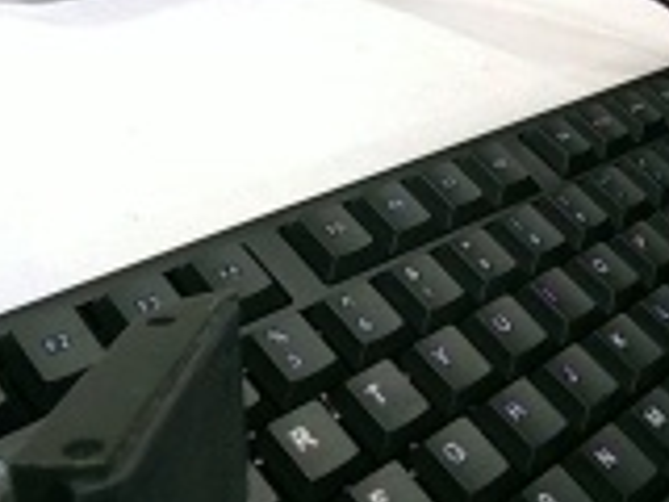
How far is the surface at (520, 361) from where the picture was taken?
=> ~19.3cm
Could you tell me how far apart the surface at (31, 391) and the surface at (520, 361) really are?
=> ~9.7cm
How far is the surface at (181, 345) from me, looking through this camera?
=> ~8.7cm
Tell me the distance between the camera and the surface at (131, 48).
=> ~27.6cm
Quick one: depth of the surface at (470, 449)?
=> ~17.3cm
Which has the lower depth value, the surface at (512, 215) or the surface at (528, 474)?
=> the surface at (528, 474)
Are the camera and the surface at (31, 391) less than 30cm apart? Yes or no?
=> yes
